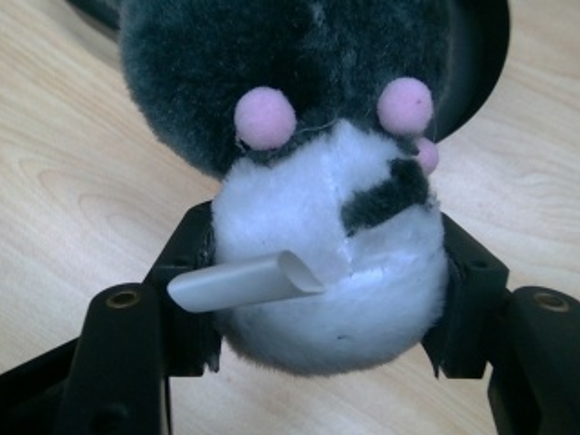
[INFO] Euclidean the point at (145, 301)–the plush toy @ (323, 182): 3.7 cm
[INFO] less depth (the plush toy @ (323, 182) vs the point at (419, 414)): The plush toy @ (323, 182)
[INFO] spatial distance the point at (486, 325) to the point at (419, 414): 17.9 cm
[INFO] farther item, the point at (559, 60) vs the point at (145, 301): The point at (559, 60)
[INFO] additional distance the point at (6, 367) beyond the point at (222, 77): 16.3 cm
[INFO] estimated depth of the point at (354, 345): 6.2 cm
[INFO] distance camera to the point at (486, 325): 7.4 cm
